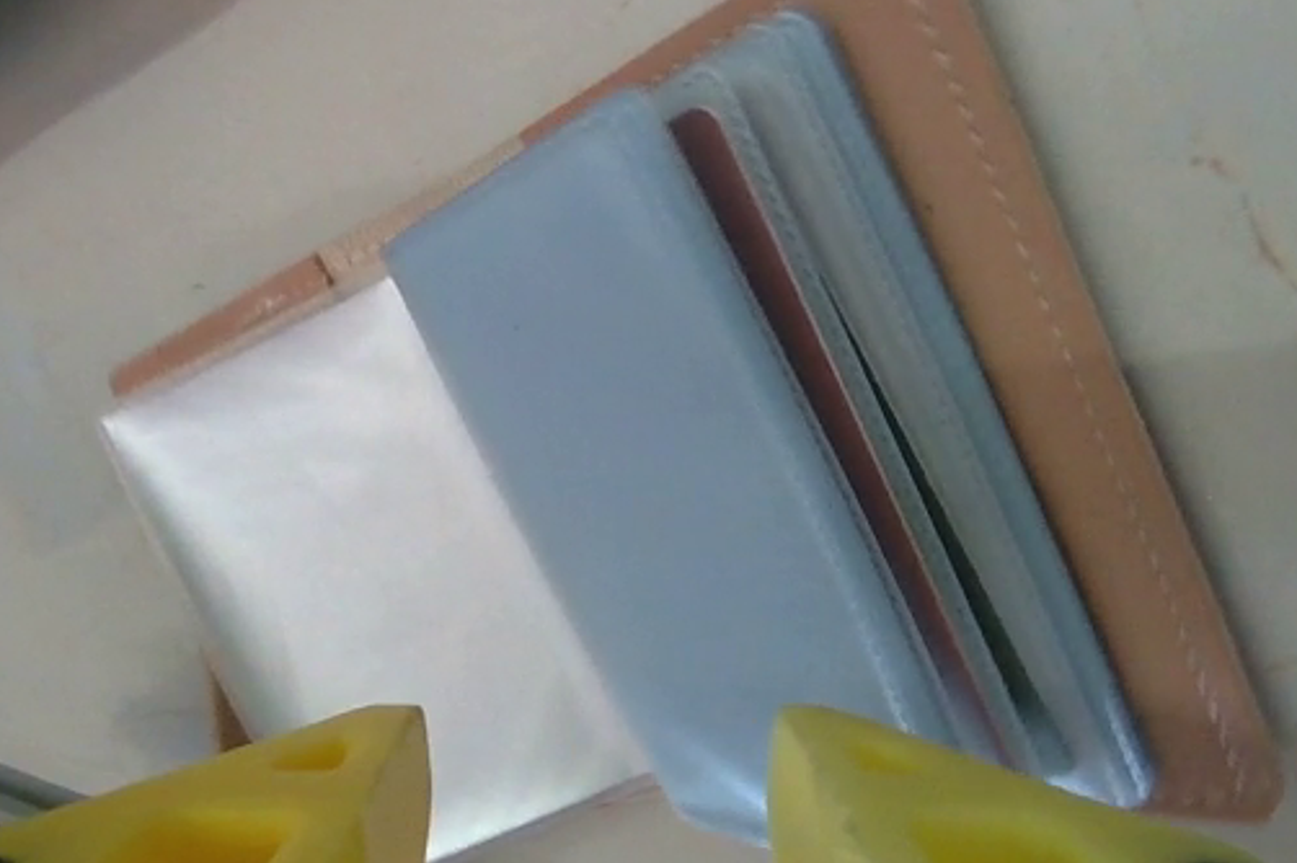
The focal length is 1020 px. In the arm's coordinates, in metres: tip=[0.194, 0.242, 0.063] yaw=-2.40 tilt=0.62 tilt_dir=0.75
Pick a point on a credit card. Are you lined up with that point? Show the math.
Credit card: at (804, 355)
Going straight down, the gripper lands at: (746, 599)
Gap right in the image ≈ 0.002 m
Gap up in the image ≈ 0.028 m
Image right, in the arm's axes = (cos(yaw), sin(yaw)) = (cos(-2.40), sin(-2.40)) = (-0.737, -0.675)
Image up, in the arm's axes = (-sin(yaw), cos(yaw)) = (0.675, -0.737)
Move = gap right × image right + gap up × image up = 0.002 × (-0.737, -0.675) + 0.028 × (0.675, -0.737) = (0.017, -0.022) m
Target = tip + move = (0.194, 0.242) + (0.017, -0.022) = (0.211, 0.220) m
Distance to move = √(0.017² + (-0.022)²) = 0.028 m
Lined up (within 0.02 m)? 0.028 ≥ 0.02, so no
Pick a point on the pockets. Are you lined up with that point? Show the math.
Pockets: at (618, 445)
Going straight down, the gripper lands at: (746, 599)
Gap right in the image ≈ -0.016 m
Gap up in the image ≈ 0.015 m
Image right, in the arm's axes = (cos(yaw), sin(yaw)) = (cos(-2.40), sin(-2.40)) = (-0.737, -0.675)
Image up, in the arm's axes = (-sin(yaw), cos(yaw)) = (0.675, -0.737)
Move = gap right × image right + gap up × image up = -0.016 × (-0.737, -0.675) + 0.015 × (0.675, -0.737) = (0.022, 0.000) m
Target = tip + move = (0.194, 0.242) + (0.022, 0.000) = (0.216, 0.242) m
Distance to move = √(0.022² + 0.000²) = 0.022 m
Lined up (within 0.02 m)? 0.022 ≥ 0.02, so no
